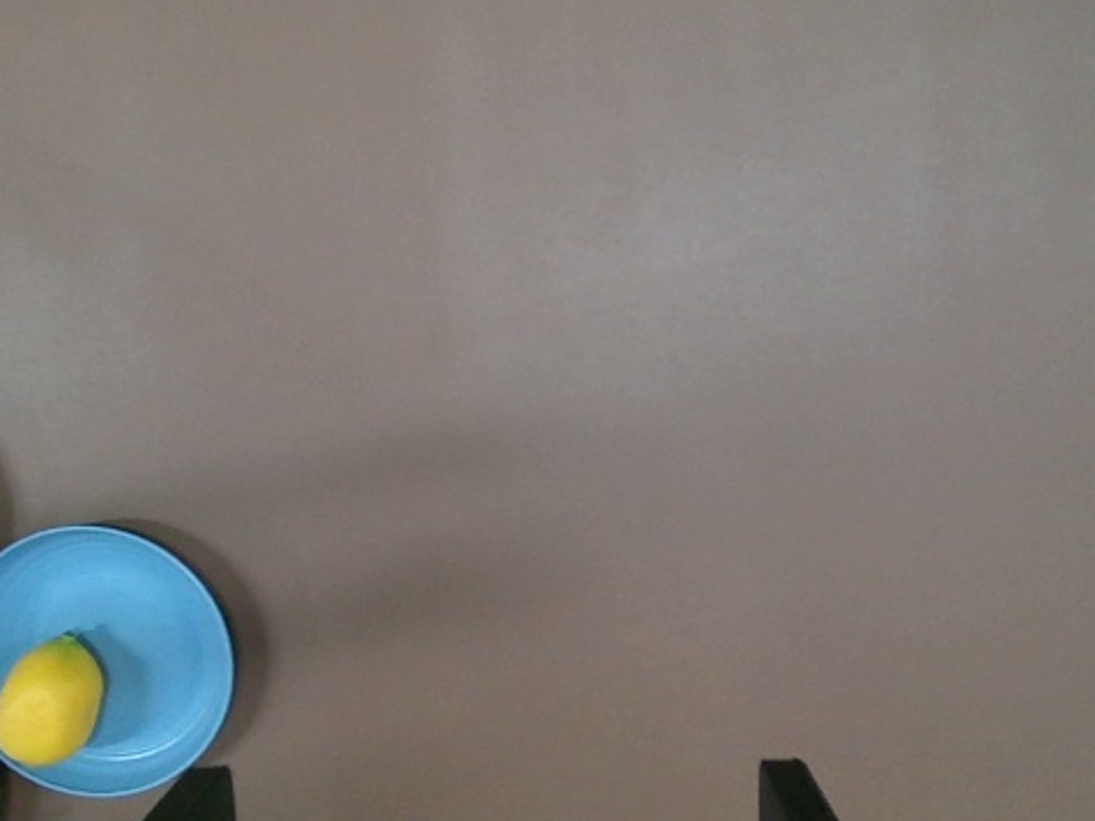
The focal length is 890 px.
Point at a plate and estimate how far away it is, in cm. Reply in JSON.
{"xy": [166, 631], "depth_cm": 63.8}
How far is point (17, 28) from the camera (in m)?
0.594
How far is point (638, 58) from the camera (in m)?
0.592
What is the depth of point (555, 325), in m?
0.616
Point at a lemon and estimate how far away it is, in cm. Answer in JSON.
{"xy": [49, 702], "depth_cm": 59.2}
